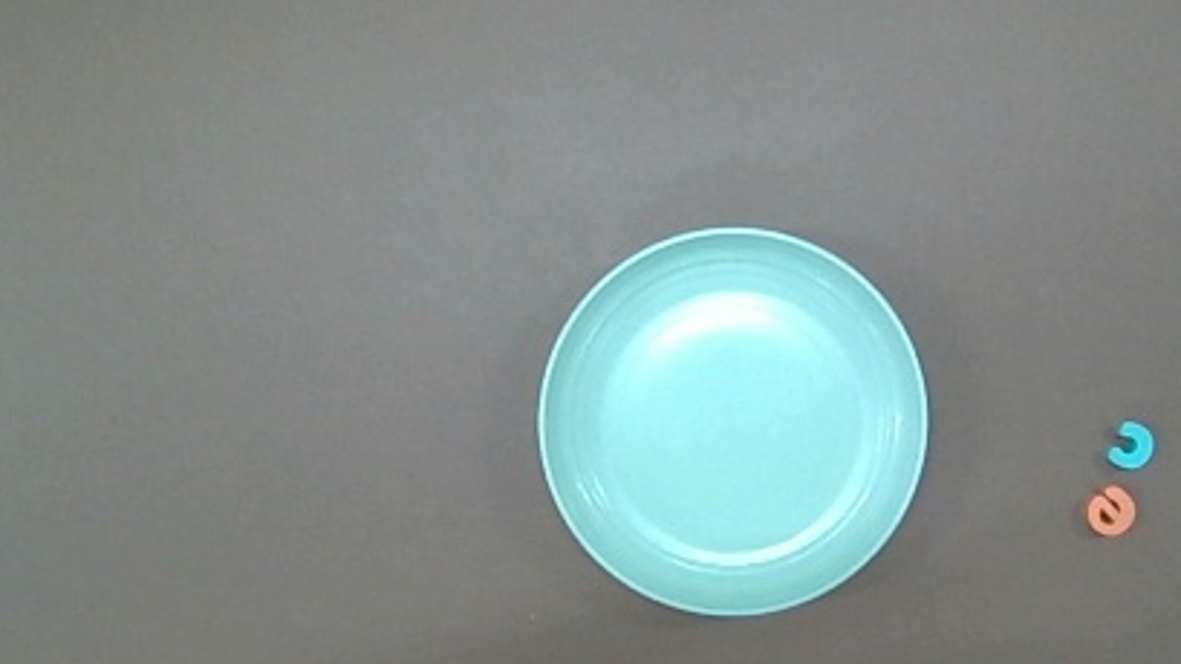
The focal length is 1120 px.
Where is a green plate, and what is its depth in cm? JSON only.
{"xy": [731, 422], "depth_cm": 58.8}
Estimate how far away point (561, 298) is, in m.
0.58
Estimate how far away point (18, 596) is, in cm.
59.5
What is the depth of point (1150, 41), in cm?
57.7
